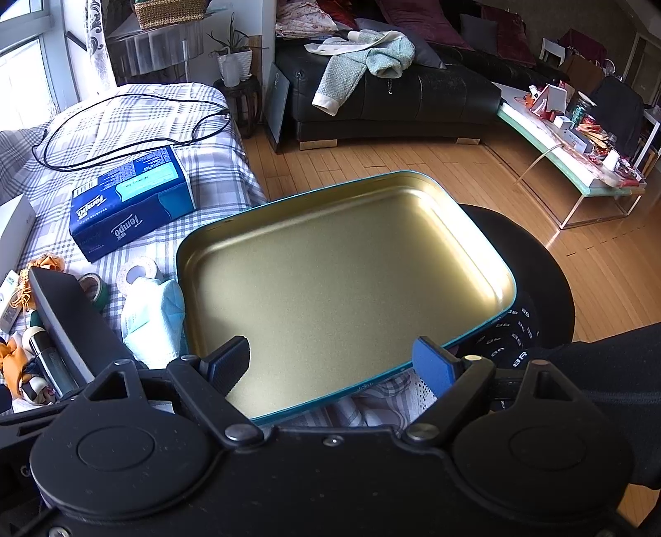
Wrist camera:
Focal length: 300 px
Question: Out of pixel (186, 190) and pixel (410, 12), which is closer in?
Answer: pixel (186, 190)

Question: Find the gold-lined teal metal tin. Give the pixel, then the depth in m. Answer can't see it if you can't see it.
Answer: (347, 273), 0.31 metres

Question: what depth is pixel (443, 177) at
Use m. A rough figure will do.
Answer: 1.15 metres

